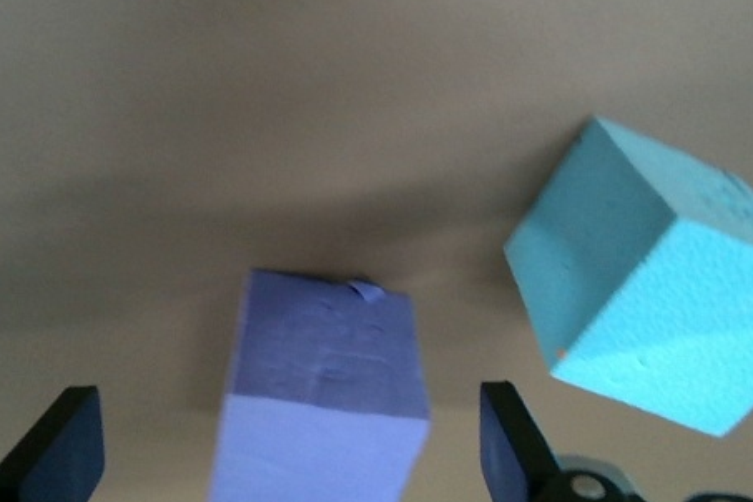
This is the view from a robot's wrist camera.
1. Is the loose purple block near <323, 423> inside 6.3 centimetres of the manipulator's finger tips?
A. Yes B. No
A
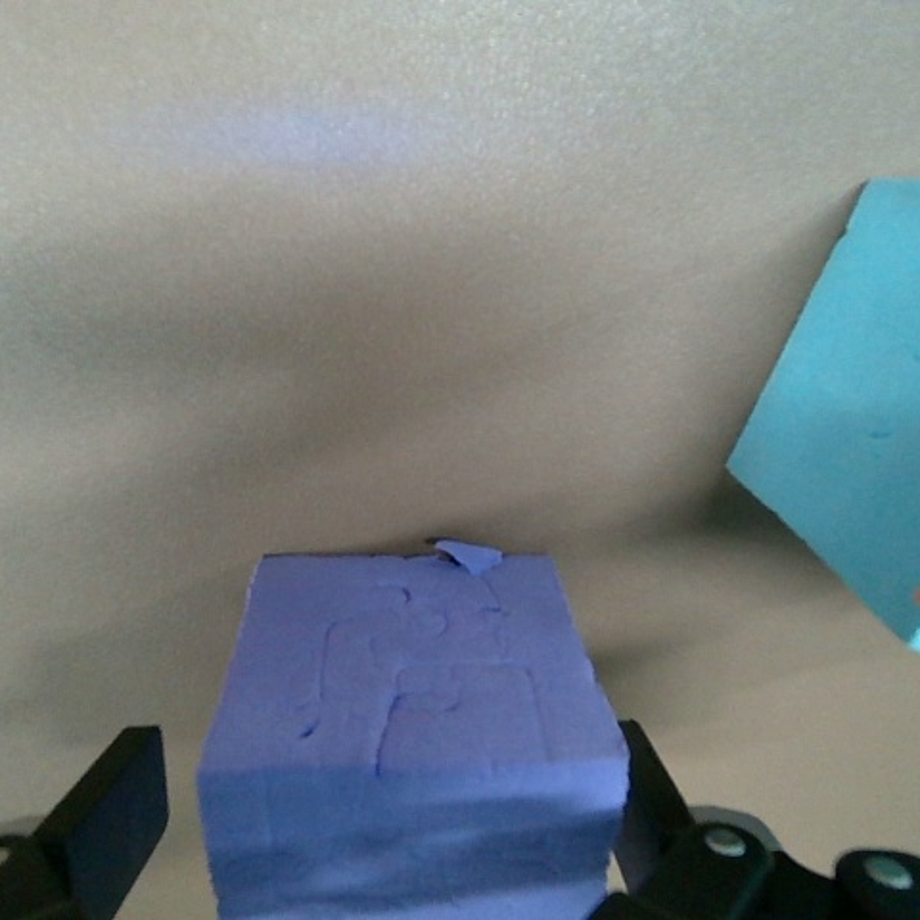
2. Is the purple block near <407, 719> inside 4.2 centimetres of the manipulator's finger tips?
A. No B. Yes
A
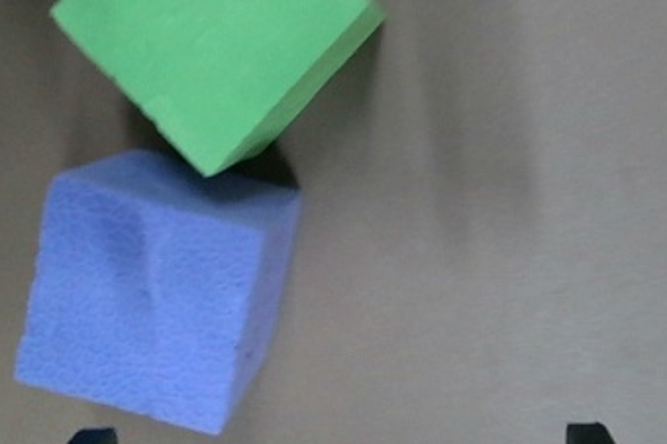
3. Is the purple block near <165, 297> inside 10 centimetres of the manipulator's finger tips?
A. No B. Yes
B
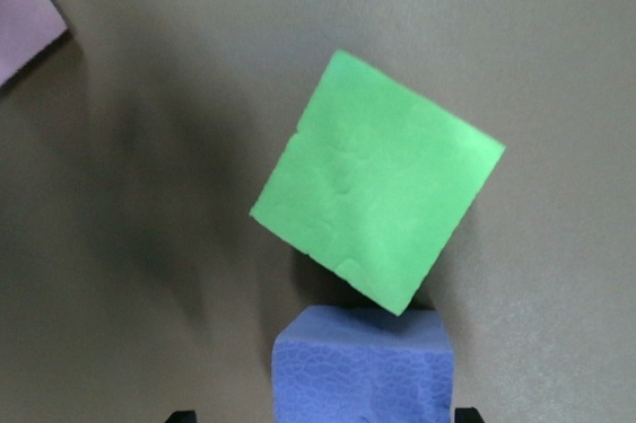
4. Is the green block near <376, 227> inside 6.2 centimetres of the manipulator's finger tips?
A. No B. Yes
A
